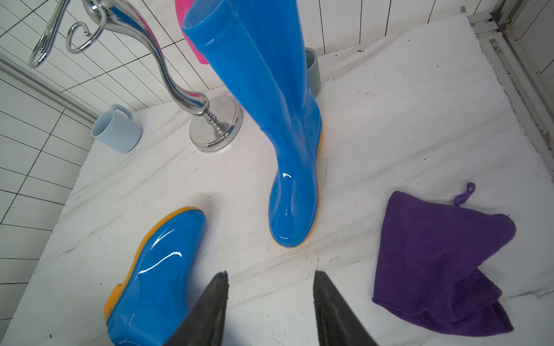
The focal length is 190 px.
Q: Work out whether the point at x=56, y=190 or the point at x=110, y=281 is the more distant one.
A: The point at x=56, y=190.
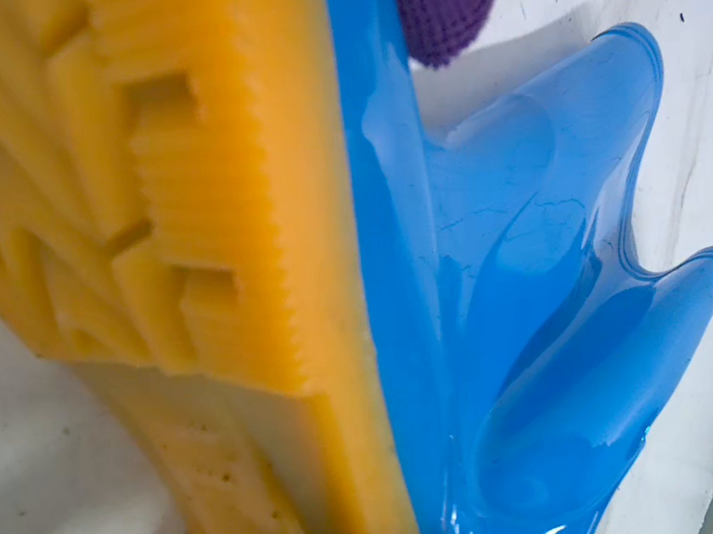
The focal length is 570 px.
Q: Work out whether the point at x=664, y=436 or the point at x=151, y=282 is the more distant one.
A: The point at x=664, y=436.
